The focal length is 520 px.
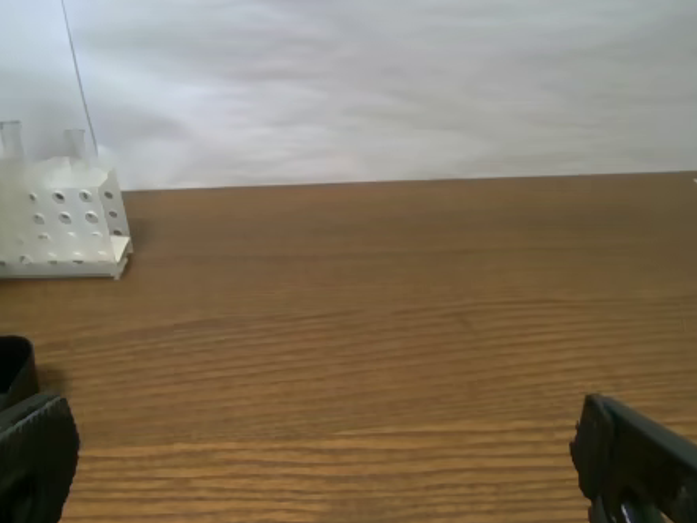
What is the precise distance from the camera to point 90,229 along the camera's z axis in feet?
1.380

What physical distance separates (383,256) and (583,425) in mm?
398

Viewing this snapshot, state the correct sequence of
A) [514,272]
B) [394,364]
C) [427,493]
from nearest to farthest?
[427,493] → [394,364] → [514,272]

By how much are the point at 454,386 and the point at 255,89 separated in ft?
1.275

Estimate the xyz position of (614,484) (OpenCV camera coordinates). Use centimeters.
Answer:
(4.2, 3.5, 8.3)

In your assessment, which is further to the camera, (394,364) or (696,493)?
(394,364)

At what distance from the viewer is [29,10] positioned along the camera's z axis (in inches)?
19.52

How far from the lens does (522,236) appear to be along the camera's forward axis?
0.529 metres

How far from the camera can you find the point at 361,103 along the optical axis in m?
0.586

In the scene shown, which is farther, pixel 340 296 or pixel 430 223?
pixel 430 223

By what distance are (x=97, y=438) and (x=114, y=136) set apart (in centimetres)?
38.4

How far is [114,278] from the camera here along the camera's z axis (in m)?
0.444

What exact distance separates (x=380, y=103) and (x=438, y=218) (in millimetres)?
150

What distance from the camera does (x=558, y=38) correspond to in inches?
22.55

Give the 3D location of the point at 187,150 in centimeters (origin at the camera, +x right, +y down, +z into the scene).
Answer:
(-18.7, -12.8, 59.0)

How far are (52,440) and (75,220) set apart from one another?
1.242ft

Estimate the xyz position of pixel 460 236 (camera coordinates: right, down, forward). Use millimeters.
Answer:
(112, -25, 526)

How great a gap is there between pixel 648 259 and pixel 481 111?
243 mm

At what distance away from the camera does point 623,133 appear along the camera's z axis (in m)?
0.644

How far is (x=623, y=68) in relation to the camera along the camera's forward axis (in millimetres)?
600

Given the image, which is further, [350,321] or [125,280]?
[125,280]

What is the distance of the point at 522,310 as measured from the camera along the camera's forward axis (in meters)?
0.422

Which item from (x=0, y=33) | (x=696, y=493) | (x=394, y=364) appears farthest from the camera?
(x=0, y=33)
